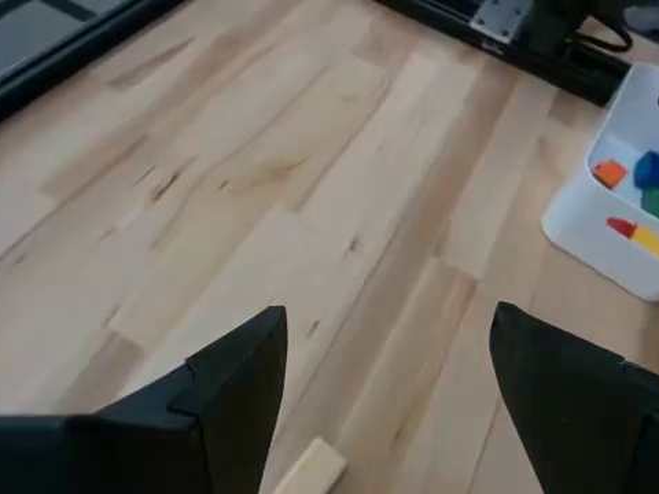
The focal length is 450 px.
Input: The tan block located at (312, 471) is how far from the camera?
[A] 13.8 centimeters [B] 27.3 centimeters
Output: B
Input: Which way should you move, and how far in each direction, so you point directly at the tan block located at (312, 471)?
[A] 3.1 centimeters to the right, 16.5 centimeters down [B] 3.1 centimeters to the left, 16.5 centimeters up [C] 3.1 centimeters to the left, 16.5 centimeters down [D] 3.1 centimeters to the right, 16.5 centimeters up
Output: C
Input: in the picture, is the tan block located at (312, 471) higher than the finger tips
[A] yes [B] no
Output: B
